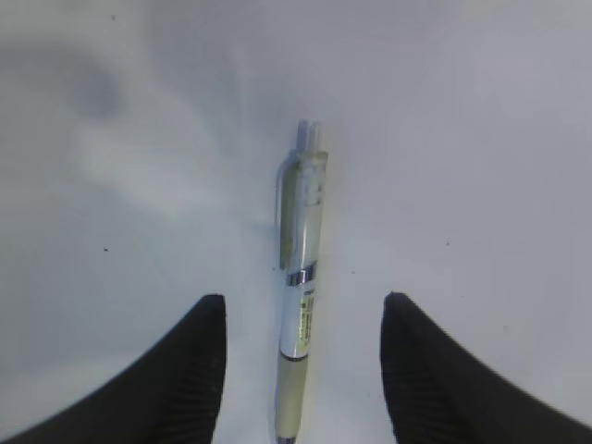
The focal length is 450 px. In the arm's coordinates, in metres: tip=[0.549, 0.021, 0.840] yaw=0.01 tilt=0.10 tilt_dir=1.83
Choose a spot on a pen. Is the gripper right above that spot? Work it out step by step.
Pen: pixel (300, 288)
Where the gripper would land: (306, 254)
Error right in the image ≈ -0.003 m
Error up in the image ≈ -0.014 m
Image right, in the arm's axes = (cos(yaw), sin(yaw)) = (cos(0.01), sin(0.01)) = (1.000, 0.010)
Image up, in the arm's axes = (-sin(yaw), cos(yaw)) = (-0.010, 1.000)
Move = error right × image right + error up × image up = -0.003 × (1.000, 0.010) + (-0.014) × (-0.010, 1.000) = (-0.003, -0.014) m
Target = tip + move = (0.549, 0.021) + (-0.003, -0.014) = (0.546, 0.007) m
Length of the move = √((-0.003)² + (-0.014)²) = 0.014 m
Lined up (within 0.02 m)? 0.014 < 0.02, so yes
